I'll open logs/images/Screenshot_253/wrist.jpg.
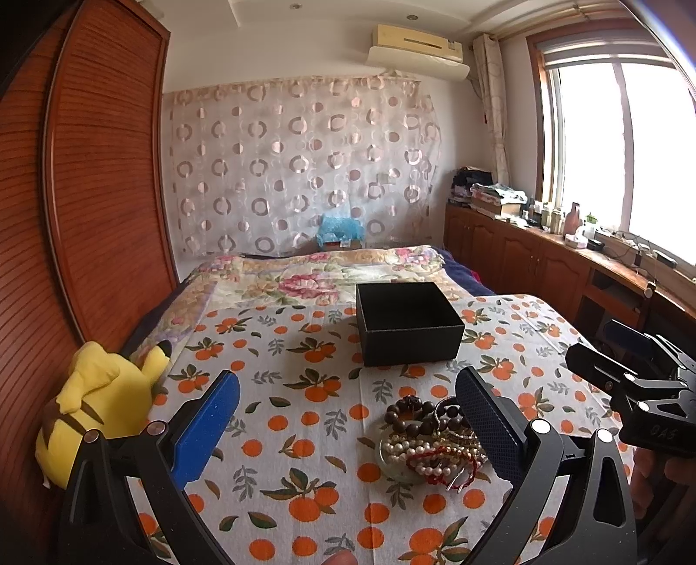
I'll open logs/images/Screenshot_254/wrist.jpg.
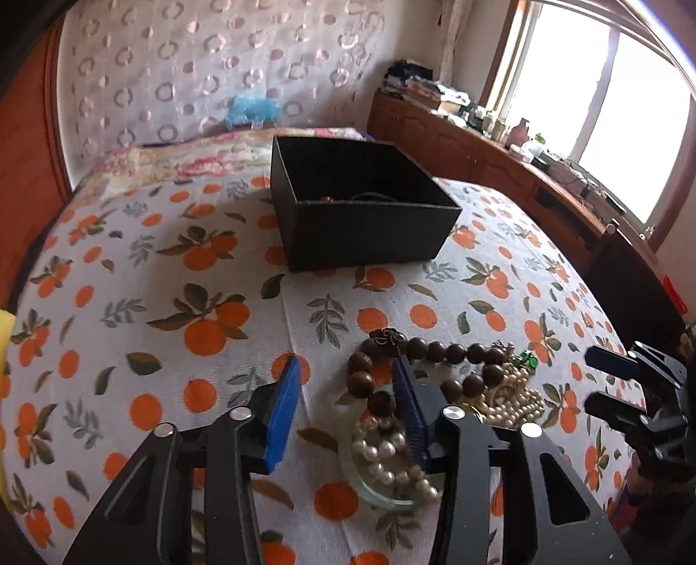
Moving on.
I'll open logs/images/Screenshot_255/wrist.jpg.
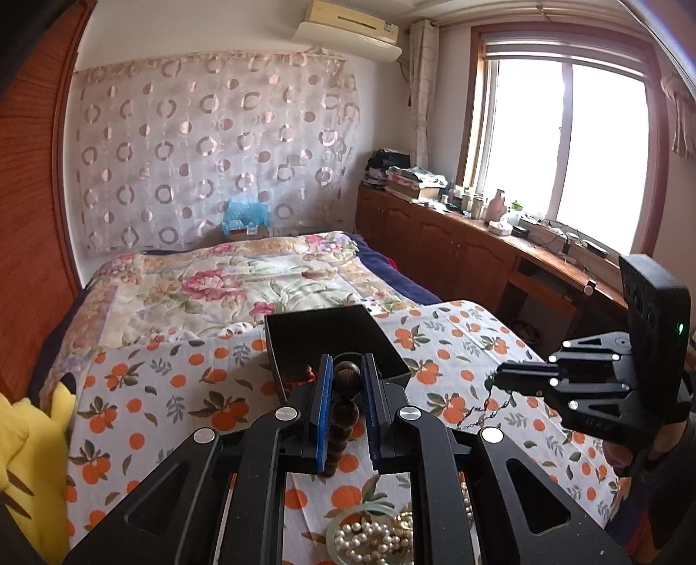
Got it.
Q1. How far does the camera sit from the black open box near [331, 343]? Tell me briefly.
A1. Depth: 0.34 metres.

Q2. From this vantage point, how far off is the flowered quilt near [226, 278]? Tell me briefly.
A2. Roughly 1.05 metres from the viewpoint.

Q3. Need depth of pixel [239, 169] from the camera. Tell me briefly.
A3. 1.71 metres or so.

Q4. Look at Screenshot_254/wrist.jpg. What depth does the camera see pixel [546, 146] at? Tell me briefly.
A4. I'd estimate 1.13 metres.

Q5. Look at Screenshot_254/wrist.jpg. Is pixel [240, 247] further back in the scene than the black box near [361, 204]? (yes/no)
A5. Yes

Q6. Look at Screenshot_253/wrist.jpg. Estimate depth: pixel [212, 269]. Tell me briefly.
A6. Around 1.29 metres.

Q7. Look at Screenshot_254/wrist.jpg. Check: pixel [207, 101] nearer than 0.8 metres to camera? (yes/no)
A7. No

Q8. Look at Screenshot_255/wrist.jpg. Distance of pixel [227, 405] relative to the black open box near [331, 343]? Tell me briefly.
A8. Best guess: 0.15 metres.

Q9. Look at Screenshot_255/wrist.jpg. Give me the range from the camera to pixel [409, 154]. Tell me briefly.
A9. It's about 2.01 metres away.

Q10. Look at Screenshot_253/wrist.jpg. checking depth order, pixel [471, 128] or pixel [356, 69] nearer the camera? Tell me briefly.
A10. The closer one is pixel [356, 69].

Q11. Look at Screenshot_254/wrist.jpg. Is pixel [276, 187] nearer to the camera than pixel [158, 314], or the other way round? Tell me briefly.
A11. Pixel [158, 314] is closer.

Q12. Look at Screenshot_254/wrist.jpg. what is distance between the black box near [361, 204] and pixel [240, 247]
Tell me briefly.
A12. I get 0.10 metres.

